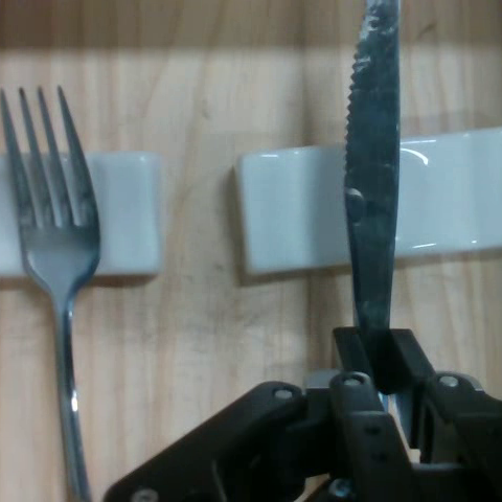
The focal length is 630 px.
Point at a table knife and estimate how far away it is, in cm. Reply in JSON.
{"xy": [372, 178], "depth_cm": 17.8}
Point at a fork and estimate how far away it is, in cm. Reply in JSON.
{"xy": [52, 224], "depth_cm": 21.3}
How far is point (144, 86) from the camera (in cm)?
23.4
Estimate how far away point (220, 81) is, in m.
0.235
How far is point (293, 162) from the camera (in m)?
0.217
